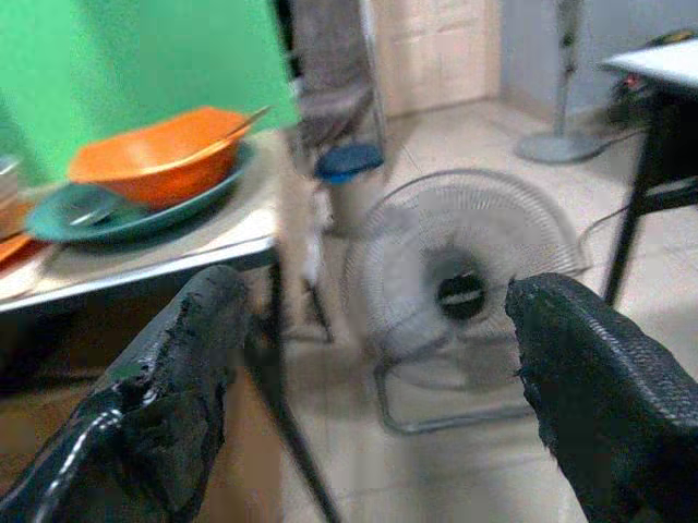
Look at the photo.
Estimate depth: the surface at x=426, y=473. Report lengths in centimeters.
~86.1cm
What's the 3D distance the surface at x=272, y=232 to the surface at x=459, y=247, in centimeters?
~53.3cm
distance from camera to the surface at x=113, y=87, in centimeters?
~59.2cm
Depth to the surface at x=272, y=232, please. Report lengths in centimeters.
~37.8cm
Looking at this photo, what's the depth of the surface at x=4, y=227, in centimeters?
~47.4cm
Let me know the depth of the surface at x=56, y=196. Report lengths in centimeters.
~48.1cm
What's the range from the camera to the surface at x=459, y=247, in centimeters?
~83.6cm
